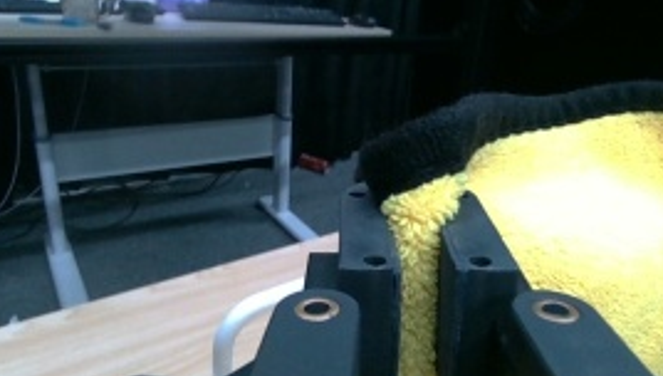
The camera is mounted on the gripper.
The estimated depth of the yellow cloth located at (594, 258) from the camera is 12.7cm.
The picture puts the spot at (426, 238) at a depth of 9.2cm.
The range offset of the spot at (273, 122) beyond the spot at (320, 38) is 63.1cm.
